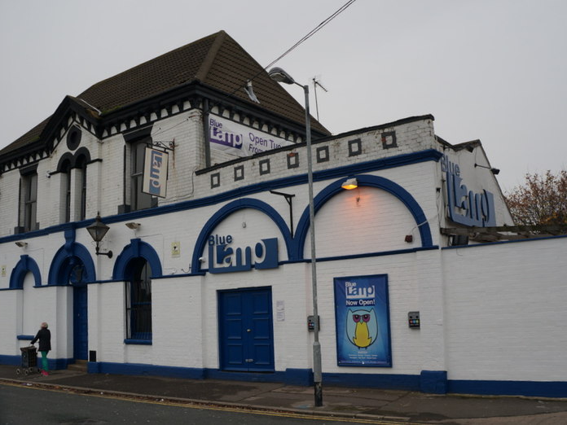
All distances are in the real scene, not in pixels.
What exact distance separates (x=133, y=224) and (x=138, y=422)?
8.79 m

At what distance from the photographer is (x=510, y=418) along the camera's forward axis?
9494mm

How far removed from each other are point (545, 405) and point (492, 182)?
30.9 feet

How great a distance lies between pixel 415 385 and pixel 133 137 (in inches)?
483

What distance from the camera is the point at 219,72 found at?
19.7 m

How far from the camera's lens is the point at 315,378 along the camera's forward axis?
37.2ft

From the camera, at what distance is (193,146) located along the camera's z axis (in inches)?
687

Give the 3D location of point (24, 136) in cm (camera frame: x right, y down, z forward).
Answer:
(-1194, -351, 2644)

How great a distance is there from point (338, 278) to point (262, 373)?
11.7 feet

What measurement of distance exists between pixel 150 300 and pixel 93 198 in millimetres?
4509

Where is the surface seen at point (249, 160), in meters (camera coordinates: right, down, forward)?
(-0.95, -1.47, 16.08)

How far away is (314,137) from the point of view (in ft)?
75.1

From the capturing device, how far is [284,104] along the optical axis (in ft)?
74.4

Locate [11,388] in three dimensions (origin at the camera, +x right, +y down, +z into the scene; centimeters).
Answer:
(-778, 505, 1645)

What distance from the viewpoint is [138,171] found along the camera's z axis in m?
19.5

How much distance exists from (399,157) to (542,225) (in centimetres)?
347

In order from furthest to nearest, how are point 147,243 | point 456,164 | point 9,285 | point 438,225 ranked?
point 9,285 > point 147,243 > point 456,164 > point 438,225

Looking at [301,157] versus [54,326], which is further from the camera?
[54,326]

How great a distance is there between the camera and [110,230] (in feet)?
64.3

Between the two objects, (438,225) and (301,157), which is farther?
(301,157)

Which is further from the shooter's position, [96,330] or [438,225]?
[96,330]

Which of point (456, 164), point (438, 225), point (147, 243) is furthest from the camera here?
point (147, 243)

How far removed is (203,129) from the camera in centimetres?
1767
